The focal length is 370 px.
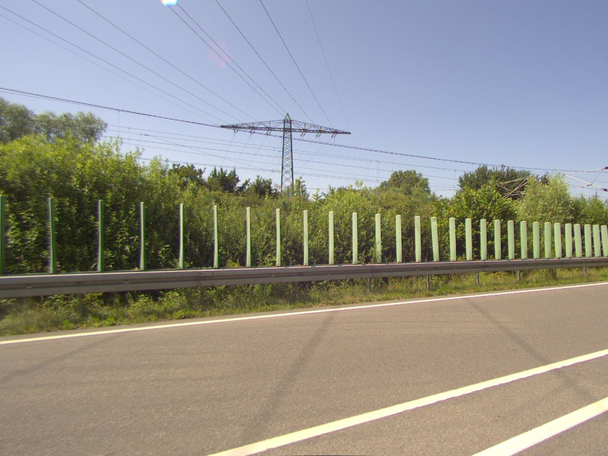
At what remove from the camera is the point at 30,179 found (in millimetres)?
8441

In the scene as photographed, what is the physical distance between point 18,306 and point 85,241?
166cm

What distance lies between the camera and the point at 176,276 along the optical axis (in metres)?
7.05

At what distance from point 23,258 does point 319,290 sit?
6.06m

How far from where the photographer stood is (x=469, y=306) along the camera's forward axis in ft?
23.9

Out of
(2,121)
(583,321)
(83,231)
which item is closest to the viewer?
(583,321)

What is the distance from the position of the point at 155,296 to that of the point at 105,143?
364 cm

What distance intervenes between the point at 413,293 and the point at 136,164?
24.1ft

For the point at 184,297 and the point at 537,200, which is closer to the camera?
the point at 184,297

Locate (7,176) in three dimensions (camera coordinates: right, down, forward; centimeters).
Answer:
(-645, -107, 868)

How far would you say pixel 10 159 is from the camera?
26.9 feet

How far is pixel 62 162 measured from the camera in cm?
923

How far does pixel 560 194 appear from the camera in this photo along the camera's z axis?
18.2 meters

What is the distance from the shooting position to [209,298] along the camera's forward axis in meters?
7.54

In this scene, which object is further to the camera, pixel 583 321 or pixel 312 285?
pixel 312 285

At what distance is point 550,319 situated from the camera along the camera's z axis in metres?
6.37

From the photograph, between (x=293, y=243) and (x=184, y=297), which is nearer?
(x=184, y=297)

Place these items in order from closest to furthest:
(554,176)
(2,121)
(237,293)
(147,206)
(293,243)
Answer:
1. (237,293)
2. (147,206)
3. (293,243)
4. (554,176)
5. (2,121)

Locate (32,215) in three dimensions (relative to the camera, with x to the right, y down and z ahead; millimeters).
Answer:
(-5952, -267, 8706)

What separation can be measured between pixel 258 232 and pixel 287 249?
3.09ft

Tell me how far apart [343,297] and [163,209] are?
16.6 feet

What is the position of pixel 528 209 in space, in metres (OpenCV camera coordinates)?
(11.79, -0.91, 18.87)

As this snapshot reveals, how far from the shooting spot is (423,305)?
293 inches
